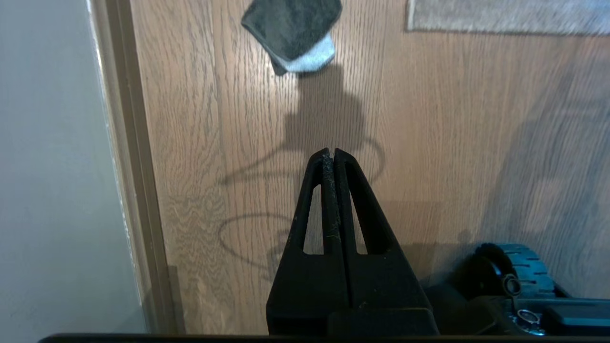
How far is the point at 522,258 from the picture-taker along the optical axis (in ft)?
1.560

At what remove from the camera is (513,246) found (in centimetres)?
50.6

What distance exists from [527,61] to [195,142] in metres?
0.535

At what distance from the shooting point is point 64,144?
348 millimetres

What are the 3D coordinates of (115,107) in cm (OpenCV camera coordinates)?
(-26.1, -9.7, 42.8)

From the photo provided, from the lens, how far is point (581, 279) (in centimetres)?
59.3

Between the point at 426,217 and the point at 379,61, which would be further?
the point at 426,217

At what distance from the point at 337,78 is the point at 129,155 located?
333mm

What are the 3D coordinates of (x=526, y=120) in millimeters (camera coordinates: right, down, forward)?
(360, -93, 499)

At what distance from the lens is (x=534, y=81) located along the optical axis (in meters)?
0.480

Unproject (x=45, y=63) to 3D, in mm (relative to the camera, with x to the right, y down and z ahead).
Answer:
(-265, -118, 318)

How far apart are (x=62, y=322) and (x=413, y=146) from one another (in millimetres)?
535

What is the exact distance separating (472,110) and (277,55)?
319mm

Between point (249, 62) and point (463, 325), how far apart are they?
46.9 cm

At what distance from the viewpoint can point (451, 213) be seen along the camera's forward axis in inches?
21.81

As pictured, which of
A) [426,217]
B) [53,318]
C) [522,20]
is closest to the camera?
[53,318]

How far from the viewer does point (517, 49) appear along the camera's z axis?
46.5 cm

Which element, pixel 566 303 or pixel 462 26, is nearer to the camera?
pixel 566 303

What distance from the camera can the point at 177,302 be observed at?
0.617m

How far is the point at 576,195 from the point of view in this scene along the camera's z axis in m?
0.541

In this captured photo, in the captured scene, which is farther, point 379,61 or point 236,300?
point 236,300

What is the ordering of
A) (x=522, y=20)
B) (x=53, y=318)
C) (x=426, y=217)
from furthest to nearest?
(x=426, y=217) > (x=522, y=20) > (x=53, y=318)

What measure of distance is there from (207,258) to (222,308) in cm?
11.8
